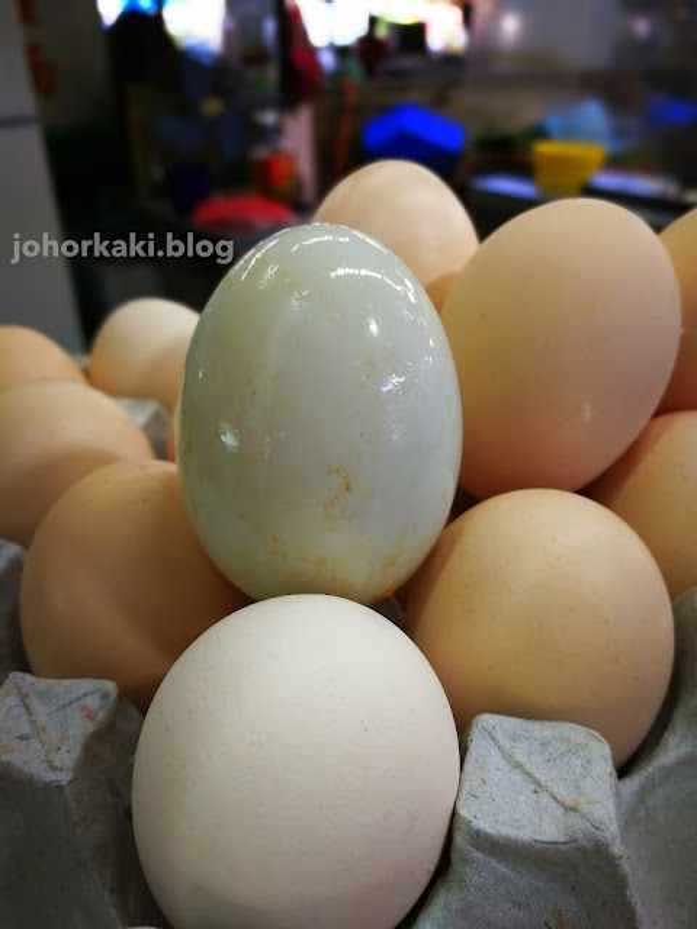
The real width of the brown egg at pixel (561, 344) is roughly 4 cm.
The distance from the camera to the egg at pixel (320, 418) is 19 cm.
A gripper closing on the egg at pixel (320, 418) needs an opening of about 5 cm.
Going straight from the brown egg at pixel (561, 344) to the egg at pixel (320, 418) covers 5 cm.
